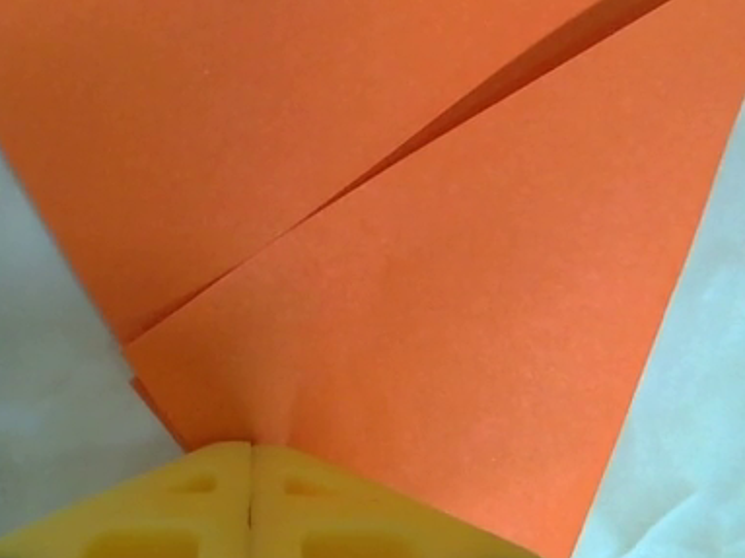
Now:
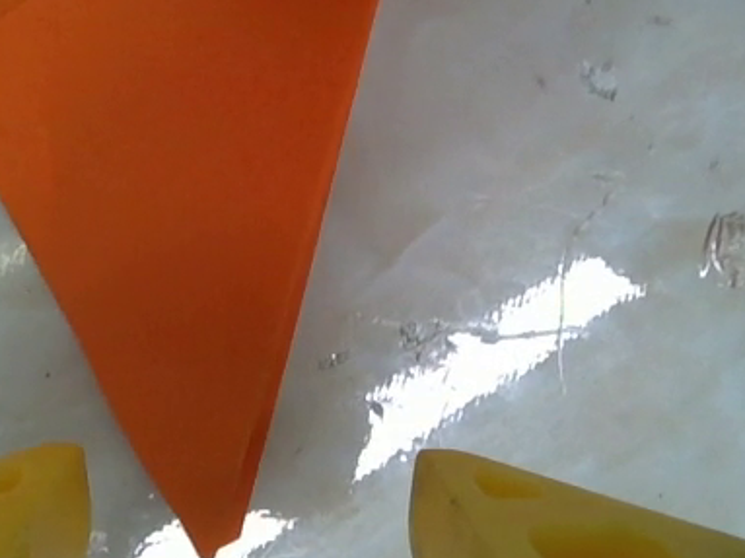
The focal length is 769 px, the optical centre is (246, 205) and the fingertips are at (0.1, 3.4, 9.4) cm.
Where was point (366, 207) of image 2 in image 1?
[622, 486]
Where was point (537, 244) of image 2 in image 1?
out of view
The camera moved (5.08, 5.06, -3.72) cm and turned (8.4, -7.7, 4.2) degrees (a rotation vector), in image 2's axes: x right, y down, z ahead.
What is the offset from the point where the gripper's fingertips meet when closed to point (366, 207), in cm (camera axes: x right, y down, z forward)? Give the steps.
Match in image 1: (622, 486)
Lens distortion: small
With the camera's turn undone = (622, 486) rotated by (-8.4, 7.7, -4.2) degrees = (821, 616)
Shift in x = 821 − 366 = 455 px
Pixels from centre = 821 − 246 = 575 px
Depth = (focal length × move right − pixels from centre × move ahead) / shift = (769 × 5.08 − 575 × (-3.72)) / 455 = (3906.52 − (-2139)) / 455 = 6045.52 / 455 = 13.3 cm
Right of the camera = (x − centre x) × depth / focal length = (366 − 246) × 13.3 / 769 = 2.1 cm
Down from the camera = (y − centre y) × depth / focal length = (207 − 205) × 13.3 / 769 = 0.0 cm
Offset = (right, down, depth) − fingertips = (2.1, 0.0, 13.3) − (0.1, 3.4, 9.4) = (2.0, -3.4, 3.9) cm
Between the fingers? no
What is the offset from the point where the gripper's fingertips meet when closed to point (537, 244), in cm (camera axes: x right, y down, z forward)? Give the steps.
Match in image 1: out of view, so can't triangulate
Depth ≈ 13.6 cm
Right of the camera = (x − centre x) × depth / focal length = (537 − 246) × 13.6 / 769 = 5.1 cm
Down from the camera = (y − centre y) × depth / focal length = (244 − 205) × 13.6 / 769 = 0.7 cm
Offset = (right, down, depth) − fingertips = (5.1, 0.7, 13.6) − (0.1, 3.4, 9.4) = (5.0, -2.7, 4.2) cm
Between the fingers? no
